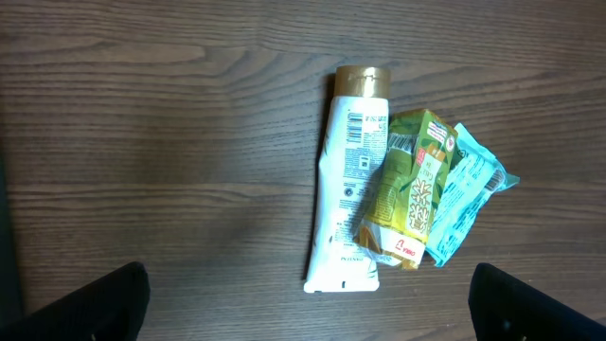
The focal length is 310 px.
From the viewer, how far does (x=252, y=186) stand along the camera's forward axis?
0.287 meters

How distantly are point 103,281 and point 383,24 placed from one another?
0.304 metres

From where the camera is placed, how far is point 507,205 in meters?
0.334

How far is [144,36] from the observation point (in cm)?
26.2

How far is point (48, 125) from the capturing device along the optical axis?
0.256 metres

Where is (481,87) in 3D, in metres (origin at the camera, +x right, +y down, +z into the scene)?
(0.184, -0.088, 0.317)

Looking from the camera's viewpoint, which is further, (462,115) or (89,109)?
(462,115)

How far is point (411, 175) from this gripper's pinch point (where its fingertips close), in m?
0.184

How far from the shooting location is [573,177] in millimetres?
346

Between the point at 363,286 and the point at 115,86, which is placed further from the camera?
the point at 363,286

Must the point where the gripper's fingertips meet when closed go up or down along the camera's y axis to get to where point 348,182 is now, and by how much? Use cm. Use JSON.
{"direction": "up", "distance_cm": 2.4}

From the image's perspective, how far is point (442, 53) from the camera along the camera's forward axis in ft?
1.009

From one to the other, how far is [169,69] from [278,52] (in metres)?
0.097

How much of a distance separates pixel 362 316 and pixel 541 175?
0.251 meters

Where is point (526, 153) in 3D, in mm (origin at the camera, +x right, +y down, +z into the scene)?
(243, -20, 333)

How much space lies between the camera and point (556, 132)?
0.337m

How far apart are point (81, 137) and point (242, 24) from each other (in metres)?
0.171

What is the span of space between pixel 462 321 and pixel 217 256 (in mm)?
276

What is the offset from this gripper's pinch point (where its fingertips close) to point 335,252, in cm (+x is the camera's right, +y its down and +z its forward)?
(3.0, 4.0, 18.6)

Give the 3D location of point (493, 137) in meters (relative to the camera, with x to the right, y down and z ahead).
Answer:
(0.202, -0.036, 0.325)

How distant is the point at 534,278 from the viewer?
34.8 centimetres

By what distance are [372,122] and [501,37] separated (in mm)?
187

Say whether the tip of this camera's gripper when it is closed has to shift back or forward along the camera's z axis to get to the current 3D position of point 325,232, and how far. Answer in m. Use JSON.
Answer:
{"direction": "forward", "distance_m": 0.185}

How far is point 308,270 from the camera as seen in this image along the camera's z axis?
0.292 m
